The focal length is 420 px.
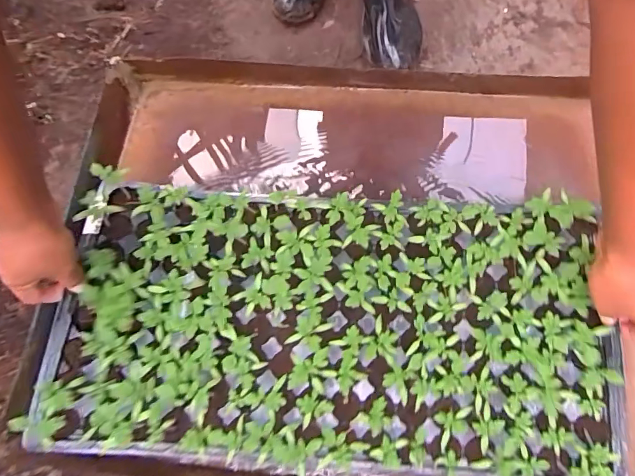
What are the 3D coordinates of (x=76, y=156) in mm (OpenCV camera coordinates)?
(-344, -124, 657)

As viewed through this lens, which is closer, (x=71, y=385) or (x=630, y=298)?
(x=630, y=298)

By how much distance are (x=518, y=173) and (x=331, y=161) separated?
25.2 cm

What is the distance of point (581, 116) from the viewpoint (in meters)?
0.503

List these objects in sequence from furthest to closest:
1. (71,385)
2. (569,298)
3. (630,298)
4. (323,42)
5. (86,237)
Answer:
(323,42)
(86,237)
(71,385)
(569,298)
(630,298)

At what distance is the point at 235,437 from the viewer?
1.409 feet

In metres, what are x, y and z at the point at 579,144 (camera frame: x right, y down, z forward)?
(0.354, -0.125, 0.508)

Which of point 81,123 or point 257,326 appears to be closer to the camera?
point 257,326

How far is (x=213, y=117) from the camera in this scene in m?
0.624

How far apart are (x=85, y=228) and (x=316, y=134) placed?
29.4cm

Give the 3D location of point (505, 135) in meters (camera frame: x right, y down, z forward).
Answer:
(0.258, -0.140, 0.528)

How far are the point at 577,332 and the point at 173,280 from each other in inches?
15.80

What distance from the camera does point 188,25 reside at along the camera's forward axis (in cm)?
65.7

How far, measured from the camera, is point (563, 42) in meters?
0.553

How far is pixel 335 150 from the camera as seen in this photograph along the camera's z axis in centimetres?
56.5

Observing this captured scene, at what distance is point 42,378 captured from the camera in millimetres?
471

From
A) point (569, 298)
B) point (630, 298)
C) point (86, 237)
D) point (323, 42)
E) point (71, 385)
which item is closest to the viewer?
point (630, 298)

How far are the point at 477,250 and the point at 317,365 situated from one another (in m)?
0.201

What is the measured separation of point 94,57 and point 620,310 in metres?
0.768

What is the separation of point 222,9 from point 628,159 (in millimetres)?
636

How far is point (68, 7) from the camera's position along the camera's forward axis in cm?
71.4

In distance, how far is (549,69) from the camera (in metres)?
0.552

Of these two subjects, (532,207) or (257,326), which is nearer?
(532,207)
